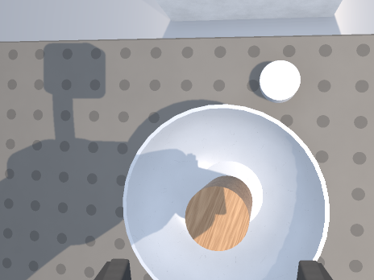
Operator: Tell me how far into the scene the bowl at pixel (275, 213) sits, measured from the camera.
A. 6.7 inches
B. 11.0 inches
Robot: B
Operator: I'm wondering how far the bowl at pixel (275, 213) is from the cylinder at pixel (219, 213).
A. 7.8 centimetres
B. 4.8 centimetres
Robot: A
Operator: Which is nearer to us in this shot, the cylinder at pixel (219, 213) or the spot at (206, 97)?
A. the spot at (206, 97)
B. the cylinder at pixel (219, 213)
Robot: B
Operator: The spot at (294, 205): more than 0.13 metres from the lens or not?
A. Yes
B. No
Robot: A
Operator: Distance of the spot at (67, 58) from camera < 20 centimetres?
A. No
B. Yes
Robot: A
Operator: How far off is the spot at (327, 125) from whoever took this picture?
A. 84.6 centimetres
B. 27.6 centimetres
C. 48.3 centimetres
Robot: B
